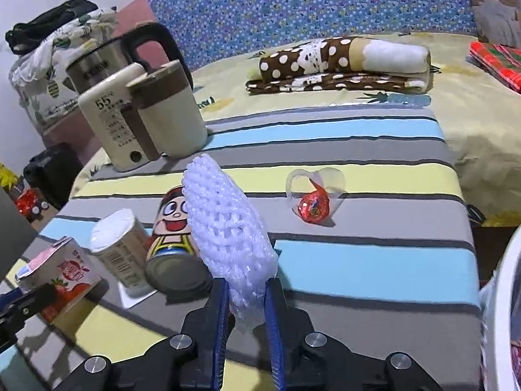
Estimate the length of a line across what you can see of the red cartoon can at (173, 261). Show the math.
Physical span ≈ 7.0 cm
Opposite edges: (157, 212), (185, 297)
Span in the image = √((185 − 157)² + (297 − 212)²) = 89 px
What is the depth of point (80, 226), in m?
0.363
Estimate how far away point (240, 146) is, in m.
0.370
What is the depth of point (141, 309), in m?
0.213
